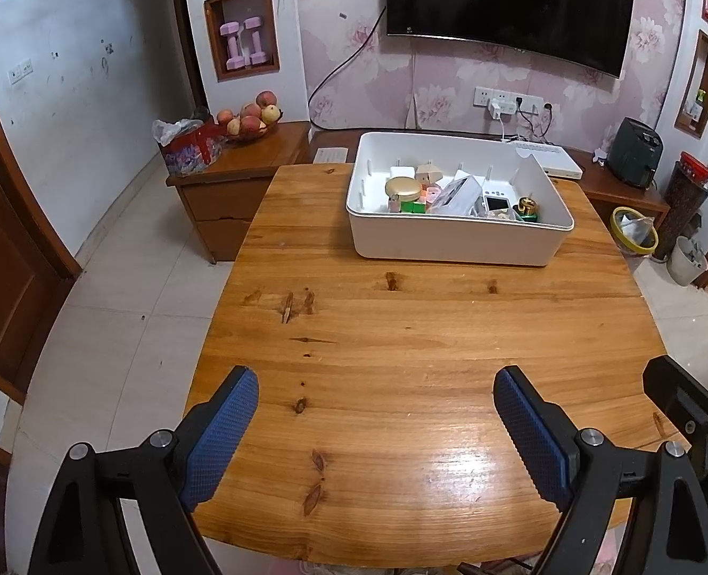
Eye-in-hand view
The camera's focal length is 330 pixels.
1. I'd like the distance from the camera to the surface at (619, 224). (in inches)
40.0 inches
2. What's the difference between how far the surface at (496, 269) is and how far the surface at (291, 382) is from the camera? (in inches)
3.3 inches
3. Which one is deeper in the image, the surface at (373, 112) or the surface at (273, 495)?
The surface at (373, 112)
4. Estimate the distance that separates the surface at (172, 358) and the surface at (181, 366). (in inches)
2.3 inches
